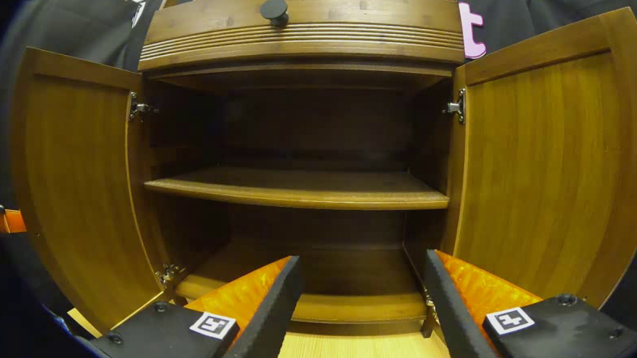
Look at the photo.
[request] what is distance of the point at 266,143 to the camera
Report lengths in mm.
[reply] roughly 705 millimeters
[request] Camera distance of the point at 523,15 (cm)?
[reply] roughly 63.4 centimeters
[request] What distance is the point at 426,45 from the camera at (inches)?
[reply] roughly 11.5 inches
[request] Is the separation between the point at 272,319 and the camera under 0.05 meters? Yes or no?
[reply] no
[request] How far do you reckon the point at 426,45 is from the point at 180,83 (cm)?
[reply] roughly 44.0 centimeters
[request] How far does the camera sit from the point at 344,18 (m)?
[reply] roughly 0.293 meters
